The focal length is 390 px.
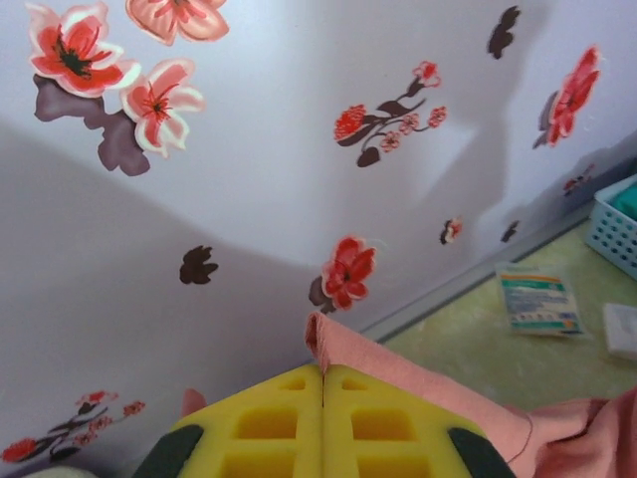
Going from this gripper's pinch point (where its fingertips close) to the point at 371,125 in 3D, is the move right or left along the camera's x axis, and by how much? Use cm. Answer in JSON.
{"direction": "right", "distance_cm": 4.4}

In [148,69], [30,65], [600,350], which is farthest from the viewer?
[600,350]

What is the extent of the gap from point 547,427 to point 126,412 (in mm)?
383

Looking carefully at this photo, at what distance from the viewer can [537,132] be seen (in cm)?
46.0

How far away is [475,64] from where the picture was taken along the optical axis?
345 mm

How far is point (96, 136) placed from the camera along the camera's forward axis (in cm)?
22.8

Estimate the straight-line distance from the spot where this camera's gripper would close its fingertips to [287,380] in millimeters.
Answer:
16

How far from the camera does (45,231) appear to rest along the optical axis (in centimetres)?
24.5

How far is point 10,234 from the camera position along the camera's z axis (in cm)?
23.6

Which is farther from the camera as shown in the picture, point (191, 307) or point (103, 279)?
point (191, 307)

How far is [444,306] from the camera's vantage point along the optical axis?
0.531 meters

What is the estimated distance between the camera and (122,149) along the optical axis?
0.240 meters

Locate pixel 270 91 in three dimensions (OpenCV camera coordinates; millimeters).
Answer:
(-33, -100, 266)

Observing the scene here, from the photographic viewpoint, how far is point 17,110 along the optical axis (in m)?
0.202

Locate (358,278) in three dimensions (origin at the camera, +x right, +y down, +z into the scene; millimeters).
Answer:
(46, 46, 452)

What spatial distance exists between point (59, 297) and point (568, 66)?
52.4cm

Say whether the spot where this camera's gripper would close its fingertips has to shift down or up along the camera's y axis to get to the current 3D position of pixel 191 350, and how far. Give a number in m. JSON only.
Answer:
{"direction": "down", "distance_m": 0.079}

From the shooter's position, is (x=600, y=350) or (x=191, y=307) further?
(x=600, y=350)

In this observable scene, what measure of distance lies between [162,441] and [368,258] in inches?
15.24

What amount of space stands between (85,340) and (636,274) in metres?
0.652

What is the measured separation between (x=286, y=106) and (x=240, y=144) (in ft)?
0.140

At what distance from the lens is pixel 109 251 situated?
0.276 meters

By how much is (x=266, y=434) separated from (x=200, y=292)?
11.21 inches

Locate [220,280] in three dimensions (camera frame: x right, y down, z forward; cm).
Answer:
(-8.6, 3.7, 34.5)

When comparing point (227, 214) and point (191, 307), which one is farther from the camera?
point (191, 307)

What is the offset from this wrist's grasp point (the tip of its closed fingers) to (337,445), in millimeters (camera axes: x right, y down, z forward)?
(2, 1, -36)

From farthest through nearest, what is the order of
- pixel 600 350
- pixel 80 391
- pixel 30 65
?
pixel 600 350 > pixel 80 391 > pixel 30 65
